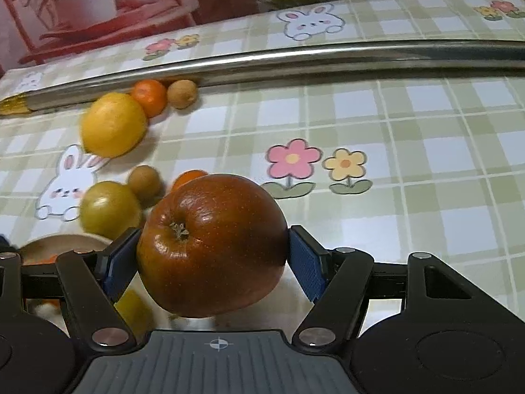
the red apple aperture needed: 5.8 cm
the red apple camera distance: 11.5 cm
